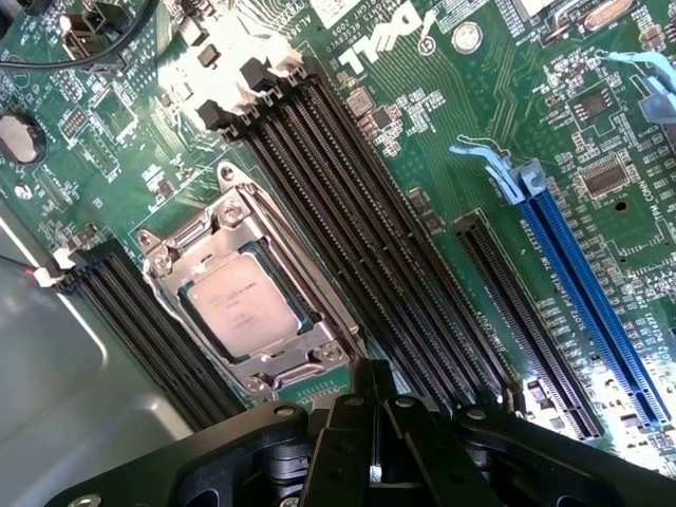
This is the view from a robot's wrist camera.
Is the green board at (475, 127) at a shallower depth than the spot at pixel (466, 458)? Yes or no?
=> no
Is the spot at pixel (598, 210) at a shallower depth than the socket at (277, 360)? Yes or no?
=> yes
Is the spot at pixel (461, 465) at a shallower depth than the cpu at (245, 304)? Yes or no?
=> yes
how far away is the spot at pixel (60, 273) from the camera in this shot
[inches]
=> about 7.3 in
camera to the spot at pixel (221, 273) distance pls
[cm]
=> about 17.0 cm
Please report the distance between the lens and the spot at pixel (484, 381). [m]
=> about 0.157 m
